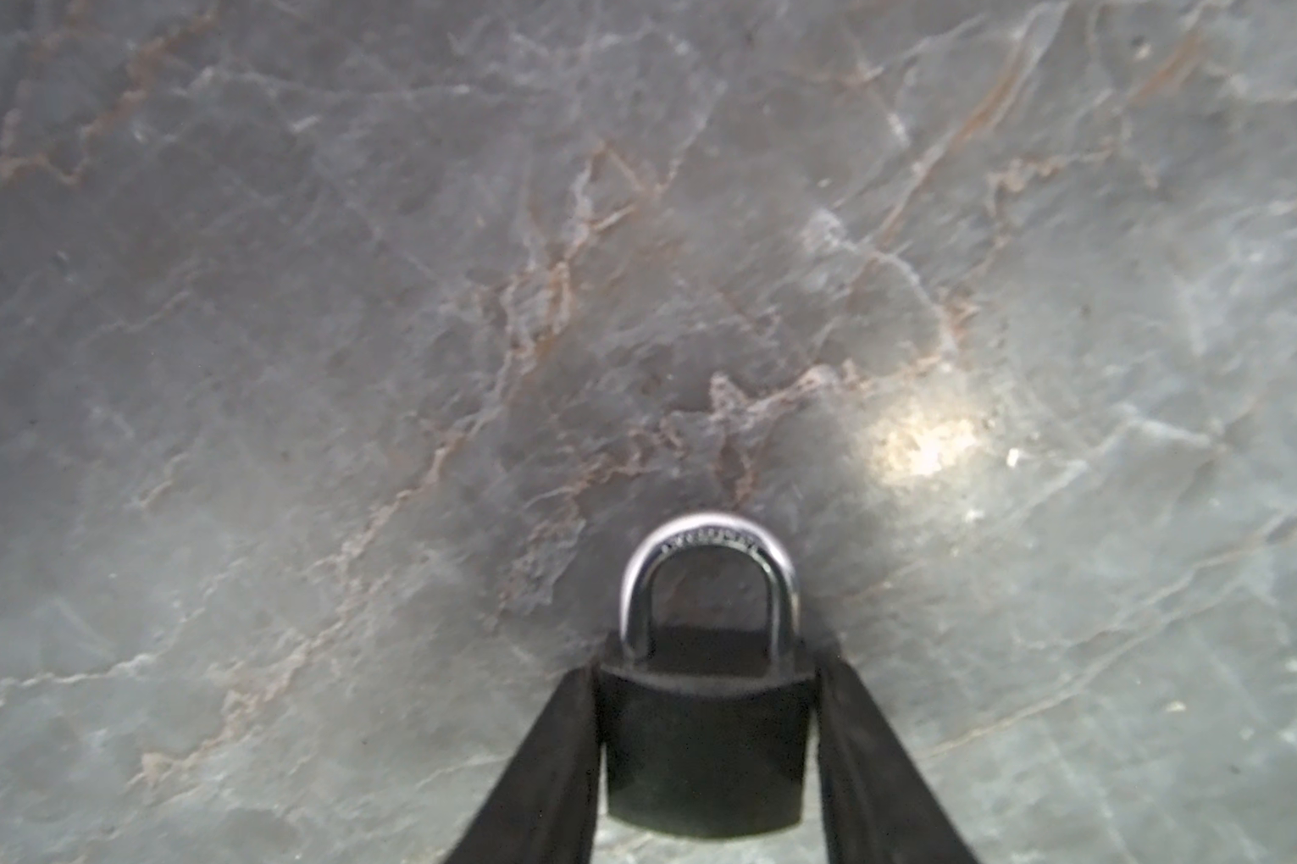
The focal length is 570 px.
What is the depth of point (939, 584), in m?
0.091
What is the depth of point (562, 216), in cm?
7.8
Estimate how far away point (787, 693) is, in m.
0.084
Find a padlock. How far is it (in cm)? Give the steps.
Pixel: (706, 697)
Endpoints: (598, 675), (816, 675)
Size in pixels = 816 − 598 = 218 px
Real size ≈ 3.3 cm
Depth = focal length × real size / size in pixels = 570 × 3.3 / 218 = 8.6 cm
